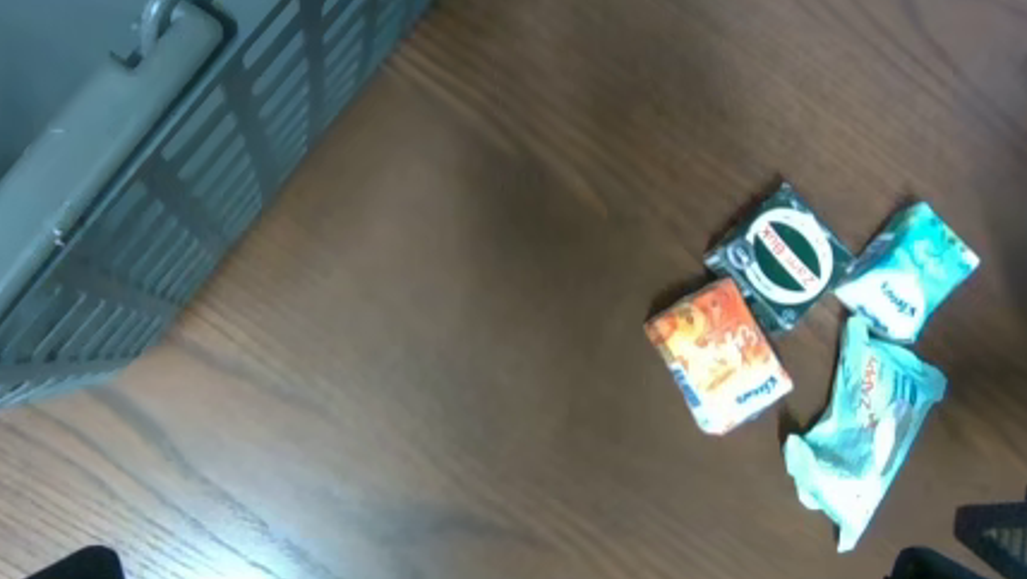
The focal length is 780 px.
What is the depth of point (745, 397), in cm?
43.1
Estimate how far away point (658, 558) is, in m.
0.44
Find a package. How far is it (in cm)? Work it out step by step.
Pixel: (845, 457)
Endpoints: (808, 507), (902, 347)
Span in the image = √((902 - 808)² + (507 - 347)²) = 186 px
Real span ≈ 10.8 cm
Depth = focal length × real span / span in the image = 780 × 10.8 / 186 = 45.3 cm
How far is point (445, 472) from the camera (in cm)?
43.1
